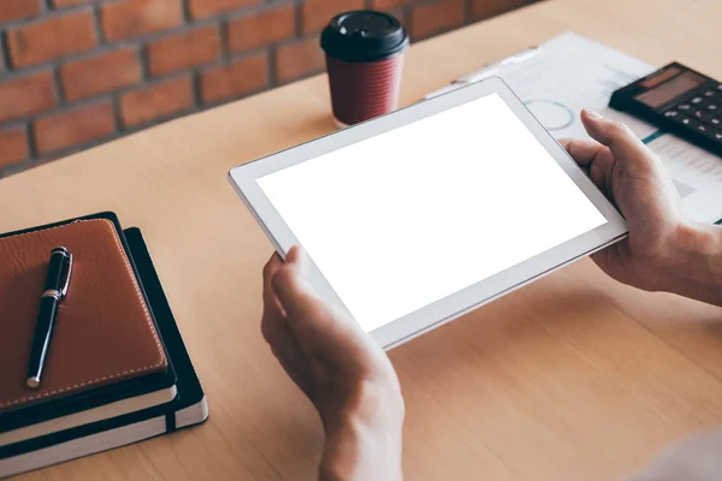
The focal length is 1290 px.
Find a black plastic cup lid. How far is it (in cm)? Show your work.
Position in the image: (364, 36)
Edges: (321, 37), (408, 35)
Apparent size = √((408 − 321)² + (37 − 35)²) = 87 px
Physical size ≈ 8.8 cm
Distance = focal length × physical size ÷ apparent size = 1290 × 8.8 ÷ 87 = 130.5 cm
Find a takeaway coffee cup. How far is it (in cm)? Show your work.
Position in the image: (364, 64)
Edges: (359, 122), (368, 11)
Apparent size = √((368 − 359)² + (122 − 11)²) = 111 px
Physical size ≈ 11.5 cm
Distance = focal length × physical size ÷ apparent size = 1290 × 11.5 ÷ 111 = 133.6 cm
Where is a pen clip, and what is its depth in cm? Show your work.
Position in the image: (66, 275)
Edges: (63, 296), (70, 254)
Apparent size = √((70 − 63)² + (296 − 254)²) = 43 px
Physical size ≈ 3.7 cm
Distance = focal length × physical size ÷ apparent size = 1290 × 3.7 ÷ 43 = 111.0 cm
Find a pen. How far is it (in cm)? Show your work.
Position in the image: (48, 312)
Edges: (30, 387), (64, 248)
Apparent size = √((64 − 30)² + (387 − 248)²) = 143 px
Physical size ≈ 12.1 cm
Distance = focal length × physical size ÷ apparent size = 1290 × 12.1 ÷ 143 = 109.2 cm
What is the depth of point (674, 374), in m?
1.144
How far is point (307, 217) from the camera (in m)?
1.114
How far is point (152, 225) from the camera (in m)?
1.280
